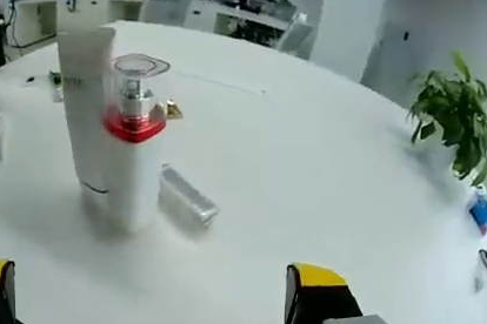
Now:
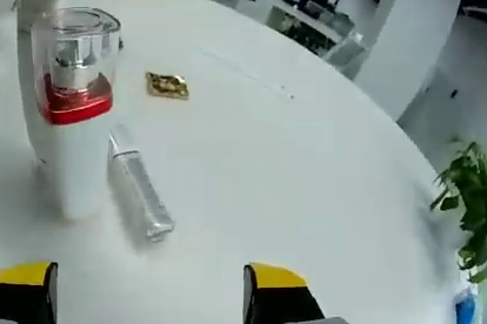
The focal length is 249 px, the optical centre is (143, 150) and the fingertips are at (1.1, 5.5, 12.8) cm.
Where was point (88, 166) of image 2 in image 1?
[151, 174]
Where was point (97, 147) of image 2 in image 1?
[156, 157]
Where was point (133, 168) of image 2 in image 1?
[169, 176]
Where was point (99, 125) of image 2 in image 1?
[158, 138]
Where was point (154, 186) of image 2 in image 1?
[191, 184]
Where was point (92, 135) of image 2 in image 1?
[154, 147]
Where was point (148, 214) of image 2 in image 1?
[194, 206]
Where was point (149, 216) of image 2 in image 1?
[195, 208]
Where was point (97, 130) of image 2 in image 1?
[157, 143]
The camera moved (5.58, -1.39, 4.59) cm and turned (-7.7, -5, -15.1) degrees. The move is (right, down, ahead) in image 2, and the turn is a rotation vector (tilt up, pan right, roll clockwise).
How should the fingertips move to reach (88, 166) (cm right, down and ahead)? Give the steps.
Same point in image 1: (151, 174)
Lens distortion: small
Without the rotation = (151, 174) rotated by (7.7, 5, 15.1) degrees = (170, 145)
Disparity in x = 170 - 88 = 82 px
Pixels from centre = 170 - 143 = 27 px
Depth = (focal length * move right - pixels from centre * move ahead) / disparity = (249 * 5.58 - 27 * 4.59) / 82 = (1389.42 - 123.93) / 82 = 1265.49 / 82 = 15.4 cm
Right of the camera = (x - centre x) * depth / focal length = (88 - 143) * 15.4 / 249 = -3.4 cm
Down from the camera = (y - centre y) * depth / focal length = (166 - 150) * 15.4 / 249 = 1.0 cm
Offset = (right, down, depth) - fingertips = (-3.4, 1.0, 15.4) - (1.1, 5.5, 12.8) = (-4.5, -4.5, 2.6) cm
Between the fingers? no
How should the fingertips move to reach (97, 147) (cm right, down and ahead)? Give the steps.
Same point in image 1: (156, 157)
Lens distortion: small
Without the rotation = (156, 157) rotated by (7.7, 5, 15.1) degrees = (180, 130)
Disparity in x = 180 - 97 = 83 px
Pixels from centre = 180 - 143 = 37 px
Depth = (focal length * move right - pixels from centre * move ahead) / disparity = (249 * 5.58 - 37 * 4.59) / 83 = (1389.42 - 169.83) / 83 = 1219.59 / 83 = 14.7 cm
Right of the camera = (x - centre x) * depth / focal length = (97 - 143) * 14.7 / 249 = -2.7 cm
Down from the camera = (y - centre y) * depth / focal length = (147 - 150) * 14.7 / 249 = -0.2 cm
Offset = (right, down, depth) - fingertips = (-2.7, -0.2, 14.7) - (1.1, 5.5, 12.8) = (-3.8, -5.7, 1.9) cm
Between the fingers? no
